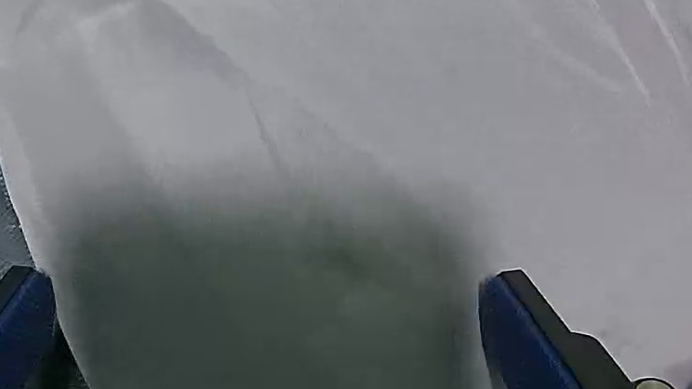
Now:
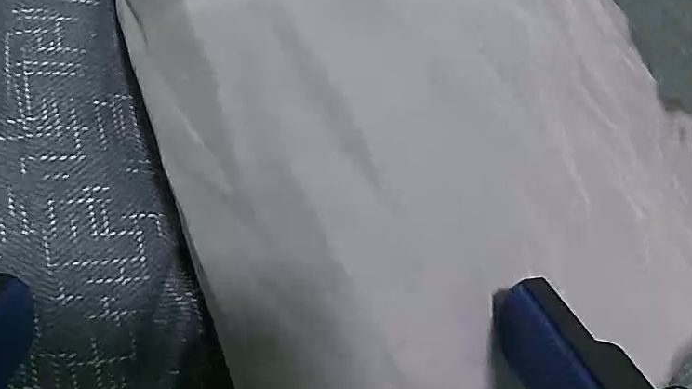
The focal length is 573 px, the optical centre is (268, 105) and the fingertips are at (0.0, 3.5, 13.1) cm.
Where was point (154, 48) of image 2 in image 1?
out of view
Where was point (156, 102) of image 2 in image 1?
[7, 165]
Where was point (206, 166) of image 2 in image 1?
[42, 228]
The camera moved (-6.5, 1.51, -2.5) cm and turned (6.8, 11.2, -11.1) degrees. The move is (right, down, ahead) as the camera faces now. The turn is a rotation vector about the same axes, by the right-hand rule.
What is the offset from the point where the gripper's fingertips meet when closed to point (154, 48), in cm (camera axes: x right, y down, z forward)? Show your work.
Same point in image 1: out of view, so can't triangulate
Depth ≈ 14.1 cm
Right of the camera = (x − centre x) × depth / focal length = (154 − 268) × 14.1 / 573 = -2.8 cm
Down from the camera = (y − centre y) × depth / focal length = (48 − 105) × 14.1 / 573 = -1.4 cm
Offset = (right, down, depth) − fingertips = (-2.8, -1.4, 14.1) − (0.0, 3.5, 13.1) = (-2.8, -4.9, 1.0) cm
Between the fingers? no
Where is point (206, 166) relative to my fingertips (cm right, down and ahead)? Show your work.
Same point in image 1: (42, 228)
Lens distortion: large, but it has little effect on this depth
With the camera's turn undone = (42, 228) rotated by (-6.8, -11.2, 11.1) degrees = (-140, 254)
Shift in x = -140 − 206 = -346 px
Pixels from centre = -140 − 268 = -408 px
Depth = (focal length × move right − pixels from centre × move ahead) / shift = (573 × (-6.5) − (-408) × (-2.5)) / (-346) = (-3724.5 − 1020) / (-346) = -4744.5 / (-346) = 13.7 cm
Right of the camera = (x − centre x) × depth / focal length = (206 − 268) × 13.7 / 573 = -1.5 cm
Down from the camera = (y − centre y) × depth / focal length = (166 − 105) × 13.7 / 573 = 1.5 cm
Offset = (right, down, depth) − fingertips = (-1.5, 1.5, 13.7) − (0.0, 3.5, 13.1) = (-1.5, -2.0, 0.6) cm
Between the fingers? maybe
